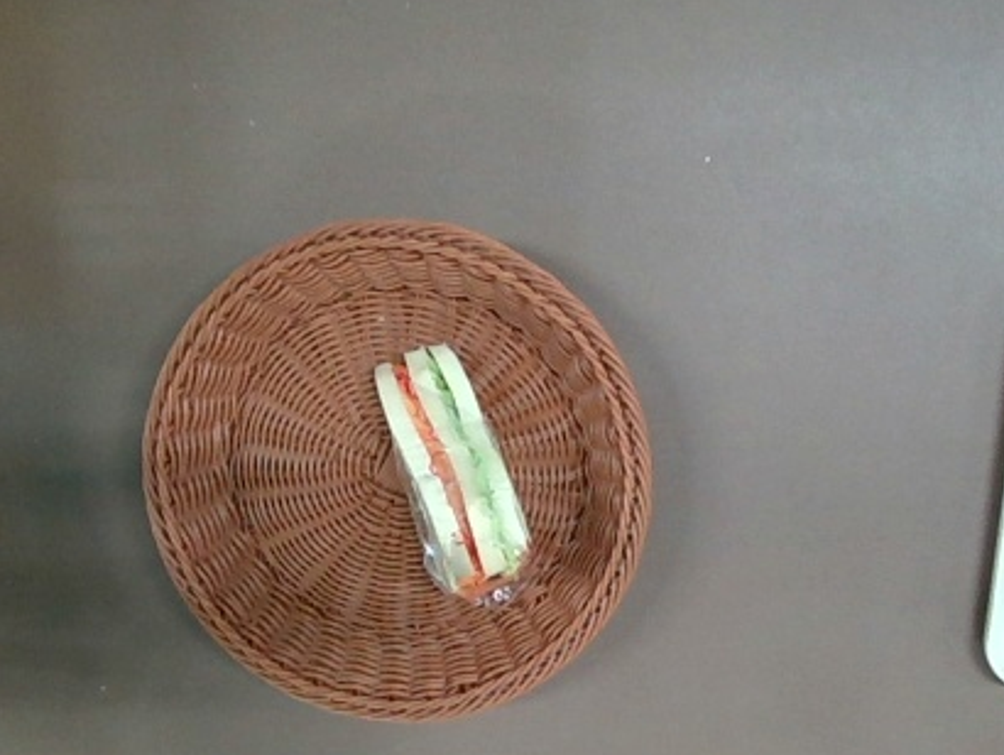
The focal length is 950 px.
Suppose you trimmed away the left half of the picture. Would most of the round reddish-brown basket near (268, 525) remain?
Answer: no
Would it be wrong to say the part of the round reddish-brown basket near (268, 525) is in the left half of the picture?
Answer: no
